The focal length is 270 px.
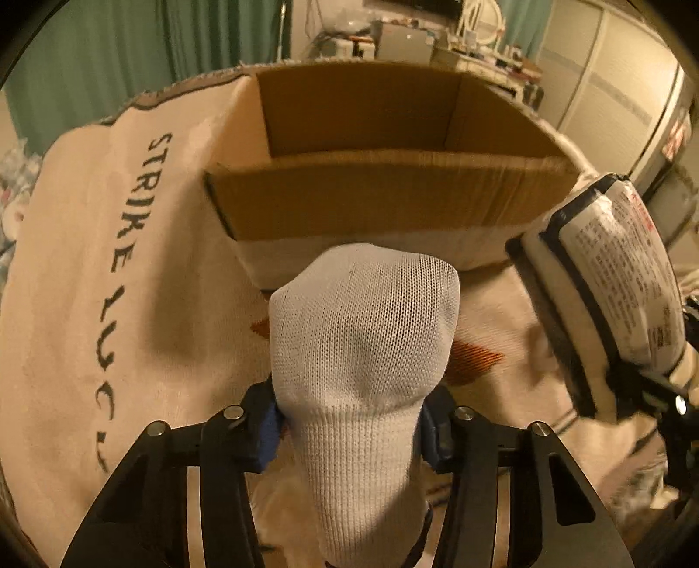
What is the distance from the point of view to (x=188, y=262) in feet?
0.68

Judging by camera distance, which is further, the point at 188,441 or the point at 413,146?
the point at 413,146

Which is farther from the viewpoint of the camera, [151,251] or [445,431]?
[151,251]

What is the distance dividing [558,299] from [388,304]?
0.08 metres

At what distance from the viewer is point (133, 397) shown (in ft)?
0.47

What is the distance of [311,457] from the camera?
0.08 meters

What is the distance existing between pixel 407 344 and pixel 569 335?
84mm

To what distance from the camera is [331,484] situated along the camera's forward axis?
72 millimetres

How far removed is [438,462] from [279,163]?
0.12m

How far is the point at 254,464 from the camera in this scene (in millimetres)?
63

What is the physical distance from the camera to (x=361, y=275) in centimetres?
9.5

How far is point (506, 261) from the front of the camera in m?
0.20

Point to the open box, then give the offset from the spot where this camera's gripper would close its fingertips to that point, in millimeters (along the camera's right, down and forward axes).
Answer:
(376, 192), offset (13, -78, -22)

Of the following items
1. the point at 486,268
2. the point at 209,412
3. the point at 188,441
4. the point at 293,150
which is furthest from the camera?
the point at 293,150

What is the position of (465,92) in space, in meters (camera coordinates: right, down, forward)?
(0.125, -0.212, 0.204)

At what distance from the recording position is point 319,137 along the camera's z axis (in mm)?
253

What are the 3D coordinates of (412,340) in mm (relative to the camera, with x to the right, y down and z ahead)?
(21, 15, 82)
